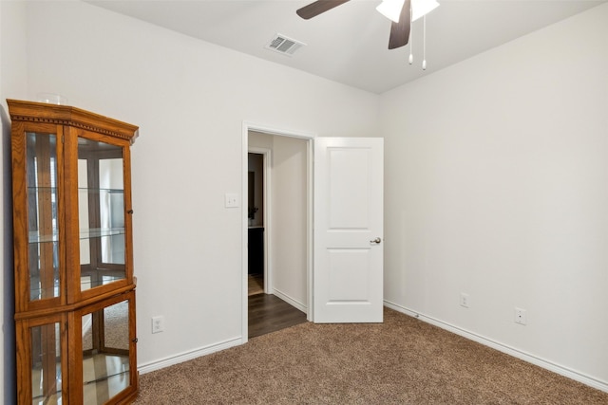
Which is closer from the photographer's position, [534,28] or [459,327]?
[534,28]

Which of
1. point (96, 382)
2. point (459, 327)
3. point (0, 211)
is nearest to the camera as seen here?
point (0, 211)

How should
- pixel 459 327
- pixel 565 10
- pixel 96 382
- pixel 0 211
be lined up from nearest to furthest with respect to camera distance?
pixel 0 211 < pixel 96 382 < pixel 565 10 < pixel 459 327

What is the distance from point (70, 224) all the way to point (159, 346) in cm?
127

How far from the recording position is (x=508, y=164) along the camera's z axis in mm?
2428

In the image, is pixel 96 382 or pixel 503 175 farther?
pixel 503 175

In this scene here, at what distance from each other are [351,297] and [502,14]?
2.76 meters

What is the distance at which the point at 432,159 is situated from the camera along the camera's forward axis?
301 cm

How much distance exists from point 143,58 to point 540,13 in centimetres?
294

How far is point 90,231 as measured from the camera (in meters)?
1.65

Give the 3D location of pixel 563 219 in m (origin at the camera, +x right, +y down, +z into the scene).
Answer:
(1.97, 0.13, 2.13)

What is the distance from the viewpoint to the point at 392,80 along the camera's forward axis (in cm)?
317

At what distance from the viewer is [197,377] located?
82.9 inches

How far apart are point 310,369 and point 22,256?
196 centimetres

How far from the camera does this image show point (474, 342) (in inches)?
103

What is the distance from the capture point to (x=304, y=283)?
3.42m

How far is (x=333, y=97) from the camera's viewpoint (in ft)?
10.5

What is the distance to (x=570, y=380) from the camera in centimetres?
206

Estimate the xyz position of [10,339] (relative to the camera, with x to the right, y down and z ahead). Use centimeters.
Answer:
(-155, 72, 148)

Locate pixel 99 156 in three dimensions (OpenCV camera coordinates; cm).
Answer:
(-123, -27, 169)

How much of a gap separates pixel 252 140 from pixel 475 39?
2671 mm

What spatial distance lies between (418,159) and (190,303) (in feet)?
8.94

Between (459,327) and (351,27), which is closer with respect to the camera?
(351,27)
